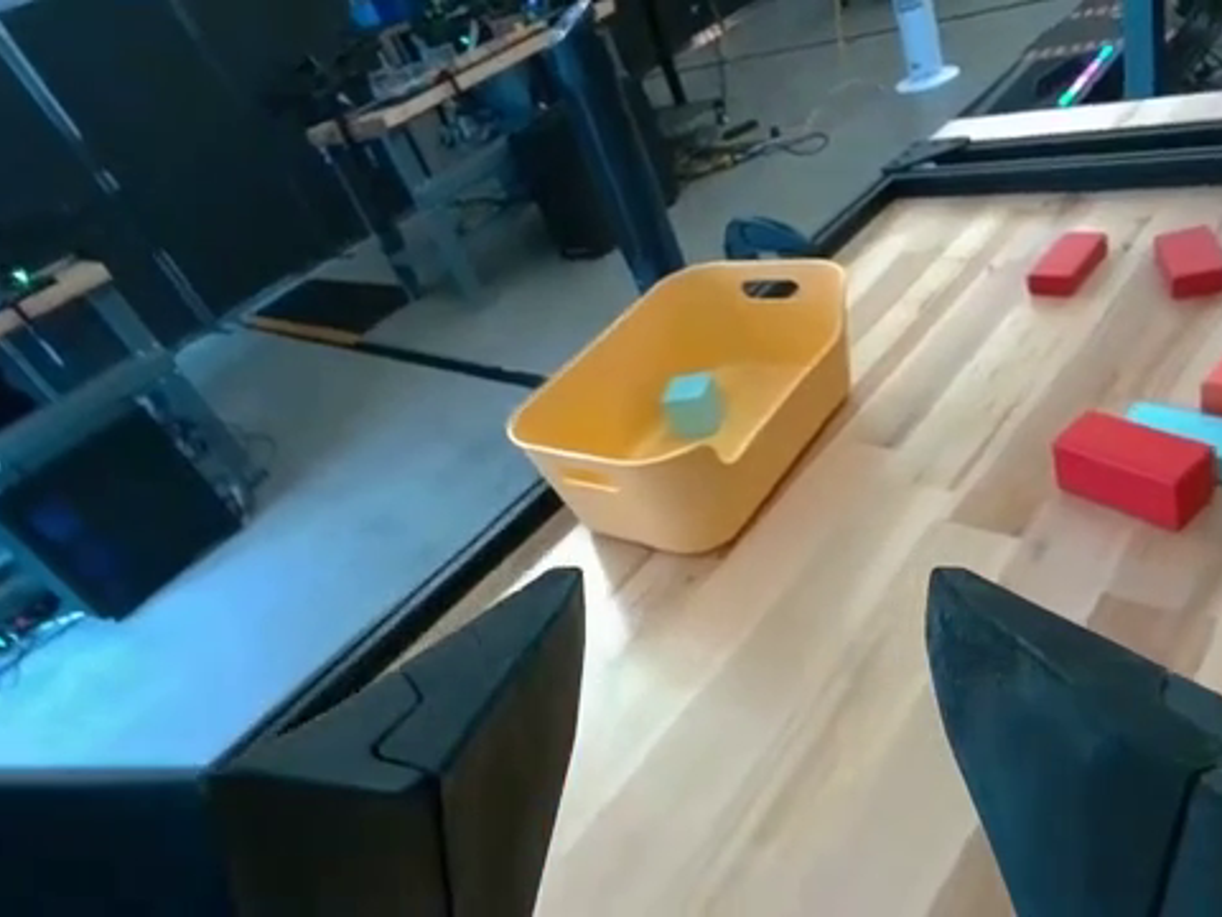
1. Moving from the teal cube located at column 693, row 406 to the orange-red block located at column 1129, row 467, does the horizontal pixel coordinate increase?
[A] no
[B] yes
B
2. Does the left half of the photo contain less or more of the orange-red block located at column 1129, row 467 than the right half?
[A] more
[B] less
B
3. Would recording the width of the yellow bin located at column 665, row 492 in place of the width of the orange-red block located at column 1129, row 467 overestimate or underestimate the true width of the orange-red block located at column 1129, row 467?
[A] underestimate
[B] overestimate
B
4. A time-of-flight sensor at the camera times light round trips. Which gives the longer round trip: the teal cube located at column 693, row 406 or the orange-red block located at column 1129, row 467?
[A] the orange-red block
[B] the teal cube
B
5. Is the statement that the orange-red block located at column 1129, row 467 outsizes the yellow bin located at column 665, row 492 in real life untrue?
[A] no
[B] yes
B
